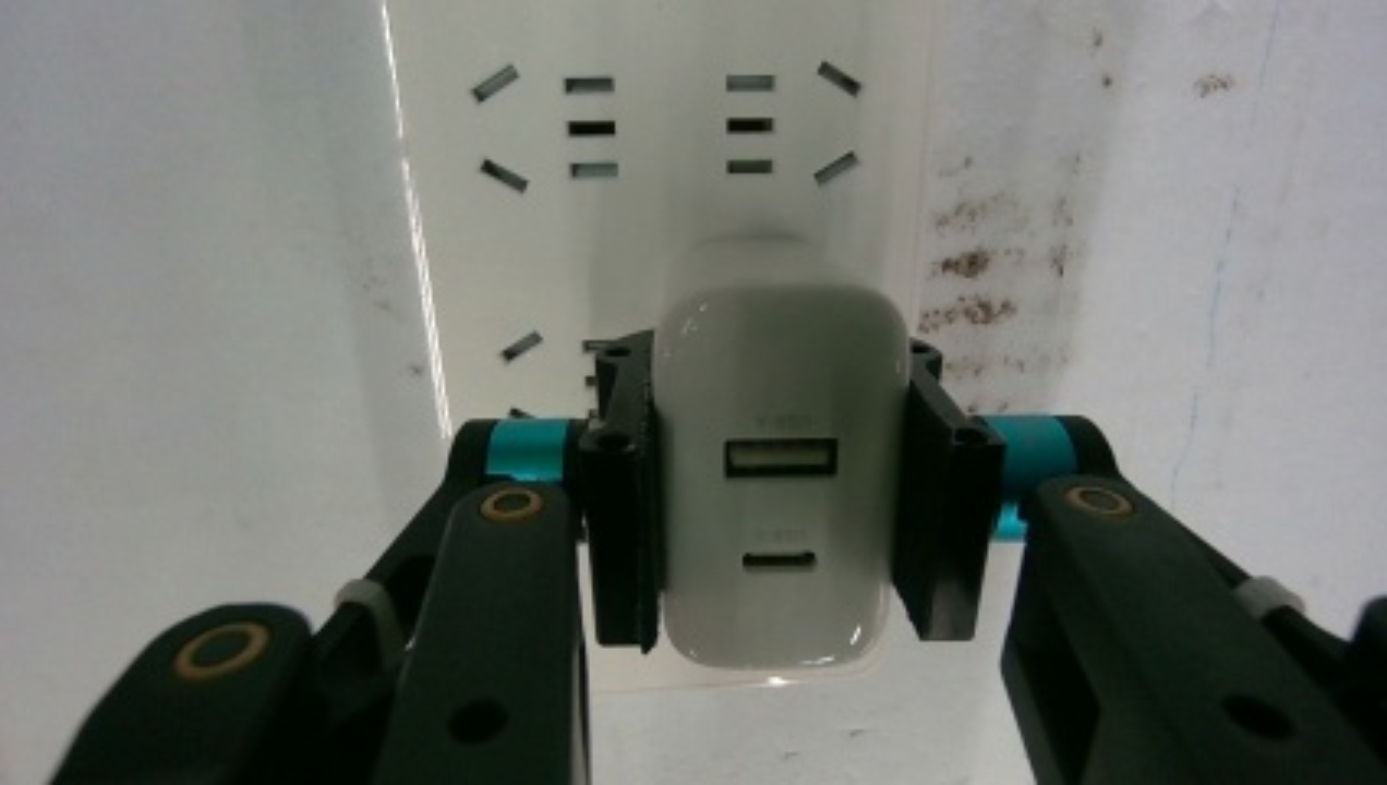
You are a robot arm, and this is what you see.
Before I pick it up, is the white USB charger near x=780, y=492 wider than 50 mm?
No

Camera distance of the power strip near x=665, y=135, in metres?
0.113 m

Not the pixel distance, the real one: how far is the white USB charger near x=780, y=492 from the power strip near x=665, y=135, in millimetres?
60 mm

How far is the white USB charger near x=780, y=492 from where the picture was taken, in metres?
0.092 m

